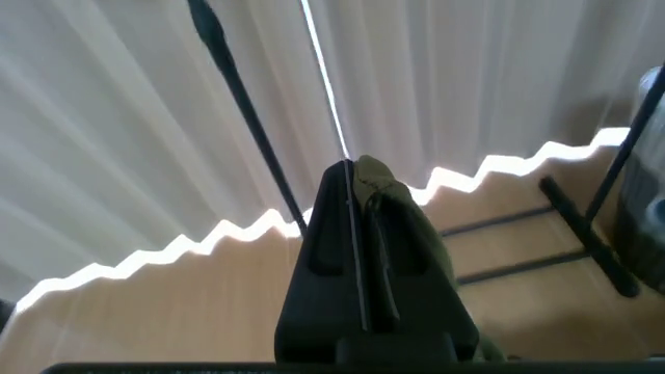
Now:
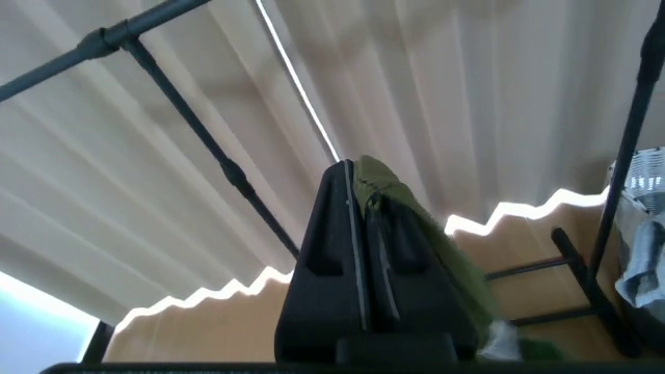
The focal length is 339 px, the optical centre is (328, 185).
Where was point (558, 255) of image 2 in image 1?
[547, 202]
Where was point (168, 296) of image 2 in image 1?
[94, 263]
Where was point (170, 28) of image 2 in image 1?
out of view
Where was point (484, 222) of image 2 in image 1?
[473, 175]
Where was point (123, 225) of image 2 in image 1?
[31, 158]
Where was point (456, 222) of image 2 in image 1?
[442, 176]
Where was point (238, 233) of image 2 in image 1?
[190, 176]
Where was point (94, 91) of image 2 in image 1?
out of view
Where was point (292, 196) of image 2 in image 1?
[263, 125]
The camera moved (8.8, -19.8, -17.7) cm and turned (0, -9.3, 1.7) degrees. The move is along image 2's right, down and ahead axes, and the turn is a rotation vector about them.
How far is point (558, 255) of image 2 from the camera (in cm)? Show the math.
Same point in image 1: (547, 202)
Lens distortion: small
Corrected for the turn = (547, 202) rotated by (0, 9.3, -1.7) degrees = (635, 196)
Shift in x = 635 − 558 = 77 px
Pixels from centre = 635 − 328 = 307 px
Depth = (focal length × move right − pixels from centre × move ahead) / shift = (339 × 8.8 − 307 × (-17.7)) / 77 = (2983.2 − (-5433.9)) / 77 = 8417.1 / 77 = 109.3 cm
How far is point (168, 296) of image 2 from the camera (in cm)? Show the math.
Same point in image 1: (94, 263)
Lens distortion: small
Corrected for the turn = (94, 263) rotated by (0, 9.3, -1.7) degrees = (170, 262)
Shift in y = 262 − 296 = -34 px
Pixels from centre = 262 − 185 = 77 px
Depth = (focal length × move down − pixels from centre × move ahead) / shift = (339 × (-19.8) − 77 × (-17.7)) / (-34) = (-6712.2 − (-1362.9)) / (-34) = -5349.3 / (-34) = 157.3 cm
